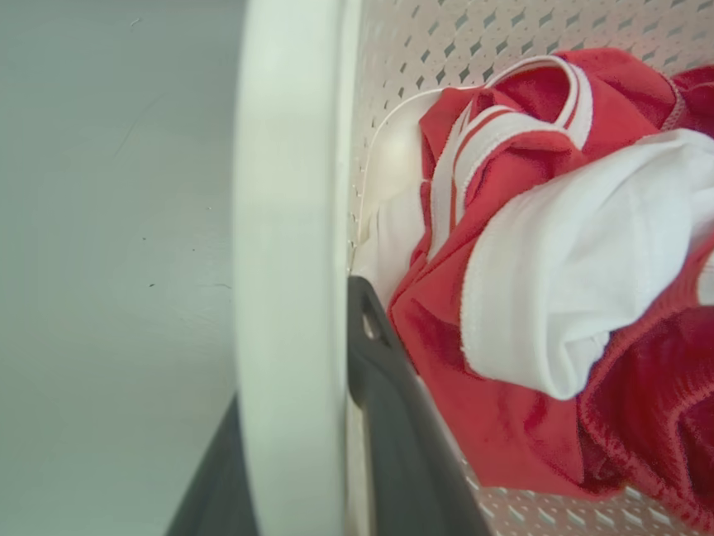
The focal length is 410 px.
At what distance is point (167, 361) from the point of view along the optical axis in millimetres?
195

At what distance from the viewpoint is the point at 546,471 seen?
0.143 meters

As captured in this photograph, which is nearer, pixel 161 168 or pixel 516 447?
pixel 516 447

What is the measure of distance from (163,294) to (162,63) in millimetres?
125

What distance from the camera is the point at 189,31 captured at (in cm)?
21.1

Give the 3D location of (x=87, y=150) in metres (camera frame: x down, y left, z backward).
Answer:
(-0.062, 0.141, -0.198)

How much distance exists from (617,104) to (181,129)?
0.667ft

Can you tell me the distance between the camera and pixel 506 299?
4.87 inches

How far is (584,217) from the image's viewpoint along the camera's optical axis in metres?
0.126

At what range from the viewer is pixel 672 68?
0.626ft

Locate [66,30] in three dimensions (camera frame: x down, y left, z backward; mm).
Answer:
(-129, 156, -201)

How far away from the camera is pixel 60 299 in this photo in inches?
7.47

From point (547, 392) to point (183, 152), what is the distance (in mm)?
196

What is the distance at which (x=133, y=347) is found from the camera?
193 mm

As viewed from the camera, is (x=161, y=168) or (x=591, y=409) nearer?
(x=591, y=409)

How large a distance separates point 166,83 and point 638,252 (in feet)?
0.736

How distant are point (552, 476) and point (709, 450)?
54 mm

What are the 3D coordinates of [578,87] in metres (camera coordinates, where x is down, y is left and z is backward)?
(-0.070, -0.085, -0.159)

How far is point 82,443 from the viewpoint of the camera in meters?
0.185

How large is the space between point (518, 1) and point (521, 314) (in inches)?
4.96

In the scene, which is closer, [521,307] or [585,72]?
[521,307]
